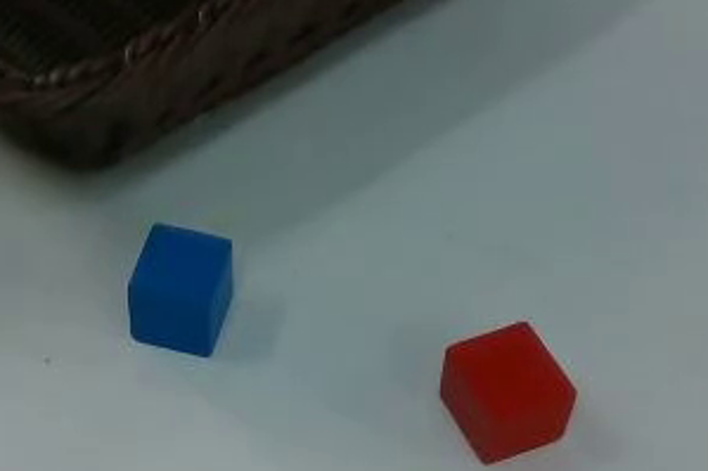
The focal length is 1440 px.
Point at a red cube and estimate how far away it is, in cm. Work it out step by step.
Location: (510, 396)
Edges: (474, 337), (541, 447)
Size in the image = √((541 − 474)² + (447 − 337)²) = 129 px
Real size ≈ 4.0 cm
Distance from the camera = focal length × real size ÷ size in the image = 1440 × 4.0 ÷ 129 = 44.7 cm
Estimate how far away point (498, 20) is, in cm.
58.8
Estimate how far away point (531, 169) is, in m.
0.533
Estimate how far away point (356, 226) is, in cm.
51.5
